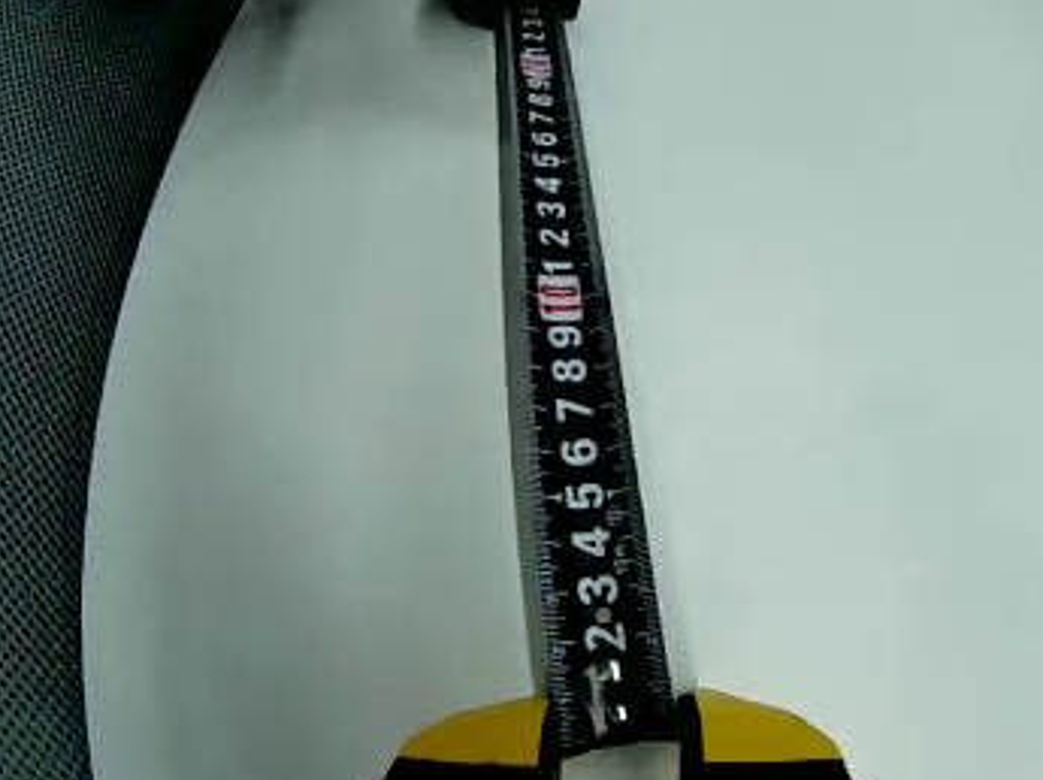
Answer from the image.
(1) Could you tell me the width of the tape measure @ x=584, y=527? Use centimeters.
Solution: Looks like 2.5 cm.
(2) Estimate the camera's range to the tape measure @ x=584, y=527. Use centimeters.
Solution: Its depth is about 12.4 cm.
